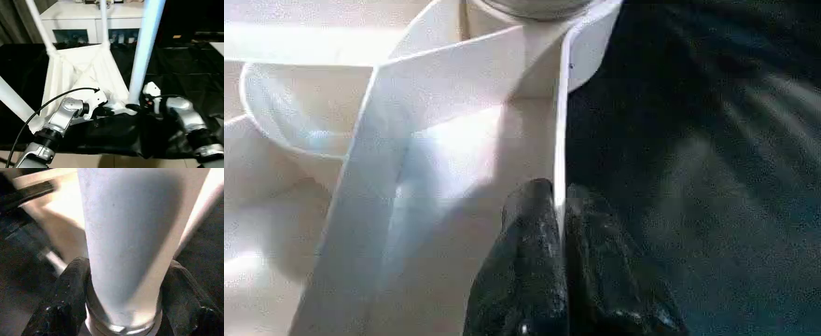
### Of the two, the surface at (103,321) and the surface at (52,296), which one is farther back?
The surface at (103,321).

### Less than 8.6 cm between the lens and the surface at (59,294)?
Yes.

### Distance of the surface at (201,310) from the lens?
6 cm.

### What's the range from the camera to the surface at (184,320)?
7 cm.

